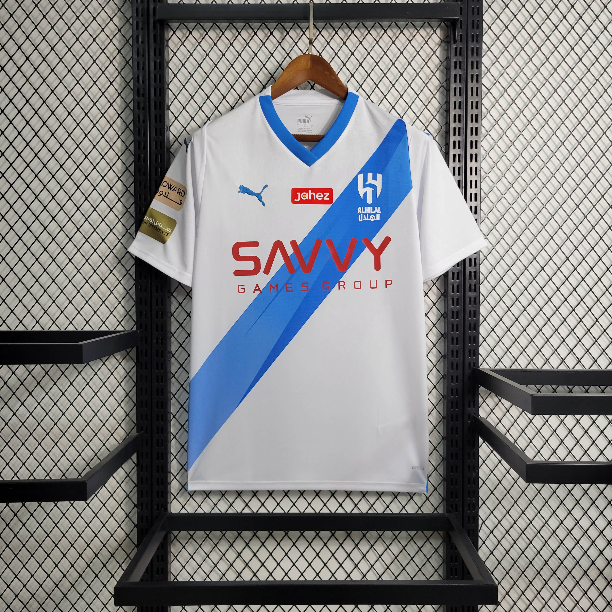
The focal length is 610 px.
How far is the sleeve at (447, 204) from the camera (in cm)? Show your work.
Opposite edges: (411, 126), (428, 279)
Physical span: about 28.9 cm
Span in the image = sqrt((428 - 411)^2 + (279 - 126)^2) = 154 px
Depth = focal length * physical span / span in the image = 610 * 28.9 / 154 = 114.5 cm
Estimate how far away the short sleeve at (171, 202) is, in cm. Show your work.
Opposite edges: (204, 126), (189, 286)
Physical span: about 30.2 cm
Span in the image = sqrt((204 - 189)^2 + (286 - 126)^2) = 161 px
Depth = focal length * physical span / span in the image = 610 * 30.2 / 161 = 114.4 cm
